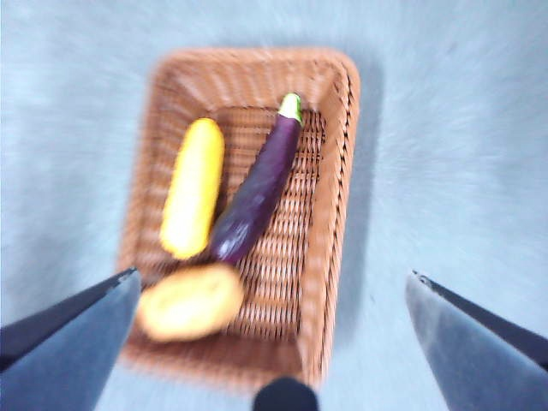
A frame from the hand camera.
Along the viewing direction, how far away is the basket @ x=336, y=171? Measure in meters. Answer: 0.311 meters
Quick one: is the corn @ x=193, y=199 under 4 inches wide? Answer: yes
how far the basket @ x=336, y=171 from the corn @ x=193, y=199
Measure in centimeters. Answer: 12.9 centimeters
